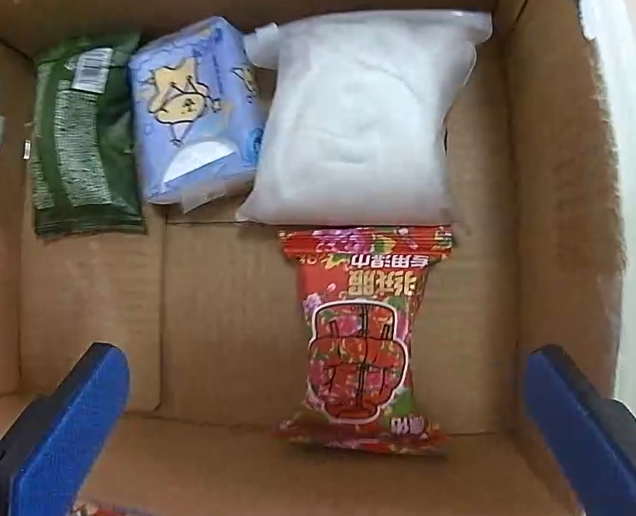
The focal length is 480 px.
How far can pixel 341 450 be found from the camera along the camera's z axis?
9.03 inches

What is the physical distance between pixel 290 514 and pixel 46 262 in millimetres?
226

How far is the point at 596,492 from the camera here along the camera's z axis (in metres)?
0.069

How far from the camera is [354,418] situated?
214 millimetres

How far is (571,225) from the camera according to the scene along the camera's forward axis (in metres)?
0.167

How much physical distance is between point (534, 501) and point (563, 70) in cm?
16.9

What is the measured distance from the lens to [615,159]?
13.3cm

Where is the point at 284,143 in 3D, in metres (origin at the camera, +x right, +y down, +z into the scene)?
(-0.015, -0.051, 0.208)

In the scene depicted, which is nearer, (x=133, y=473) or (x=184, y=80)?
(x=133, y=473)

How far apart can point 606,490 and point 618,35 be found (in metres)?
0.287

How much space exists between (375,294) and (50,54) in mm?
243

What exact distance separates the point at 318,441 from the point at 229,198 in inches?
5.43

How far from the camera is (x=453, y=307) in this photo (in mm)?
240

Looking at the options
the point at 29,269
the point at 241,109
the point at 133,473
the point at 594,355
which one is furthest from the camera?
the point at 29,269

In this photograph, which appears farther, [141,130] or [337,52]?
[141,130]

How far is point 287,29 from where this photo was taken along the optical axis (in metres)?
0.220

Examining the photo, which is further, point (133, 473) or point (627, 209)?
point (627, 209)

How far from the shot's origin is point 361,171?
0.650 ft

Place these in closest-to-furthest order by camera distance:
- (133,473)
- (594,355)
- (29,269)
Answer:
(594,355), (133,473), (29,269)

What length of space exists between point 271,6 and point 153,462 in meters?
0.242

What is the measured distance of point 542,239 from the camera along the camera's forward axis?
0.655 ft

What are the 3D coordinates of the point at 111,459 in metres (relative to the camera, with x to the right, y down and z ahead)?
(-0.099, 0.099, 0.201)

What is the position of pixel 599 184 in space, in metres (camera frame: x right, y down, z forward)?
(0.096, -0.023, 0.142)
